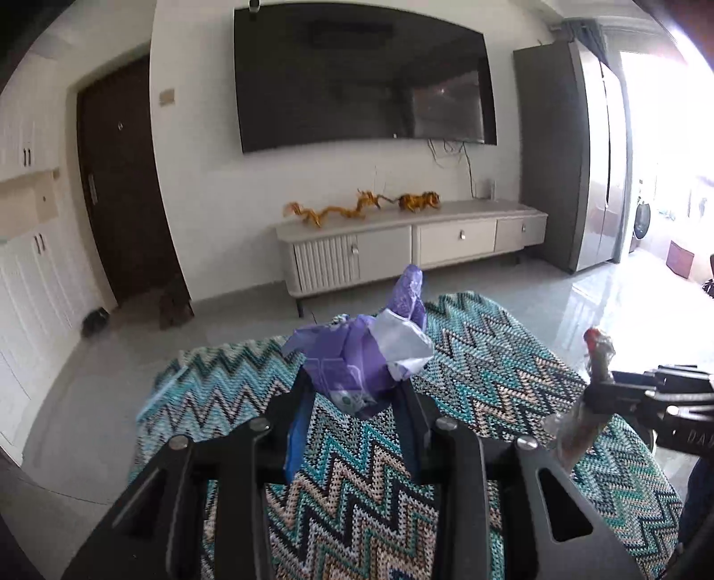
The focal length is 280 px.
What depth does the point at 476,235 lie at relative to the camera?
145.3 centimetres

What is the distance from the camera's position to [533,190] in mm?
1652

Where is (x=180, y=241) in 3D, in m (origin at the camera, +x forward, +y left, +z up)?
(1.235, 0.925, 0.322)

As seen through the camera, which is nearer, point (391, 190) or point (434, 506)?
point (434, 506)

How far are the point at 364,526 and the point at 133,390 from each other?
1296 millimetres

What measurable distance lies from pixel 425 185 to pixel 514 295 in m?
0.83

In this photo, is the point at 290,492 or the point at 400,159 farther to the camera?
the point at 400,159

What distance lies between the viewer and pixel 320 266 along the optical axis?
48.89 inches

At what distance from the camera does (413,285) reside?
14.9 cm

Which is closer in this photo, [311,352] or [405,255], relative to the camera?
[311,352]

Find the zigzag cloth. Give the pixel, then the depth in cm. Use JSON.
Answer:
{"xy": [357, 500], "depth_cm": 20.0}

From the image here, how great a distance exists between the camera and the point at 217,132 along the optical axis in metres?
1.04

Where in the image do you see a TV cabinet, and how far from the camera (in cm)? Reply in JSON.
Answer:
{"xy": [411, 241], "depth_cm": 134.0}

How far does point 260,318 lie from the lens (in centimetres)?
136.0

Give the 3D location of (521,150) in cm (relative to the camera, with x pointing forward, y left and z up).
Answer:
(159.8, -131.2, 117.7)

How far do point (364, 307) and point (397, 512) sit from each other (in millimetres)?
1195

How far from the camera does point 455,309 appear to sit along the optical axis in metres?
0.45

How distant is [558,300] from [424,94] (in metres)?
1.42

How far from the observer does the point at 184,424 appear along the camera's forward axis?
0.27 m
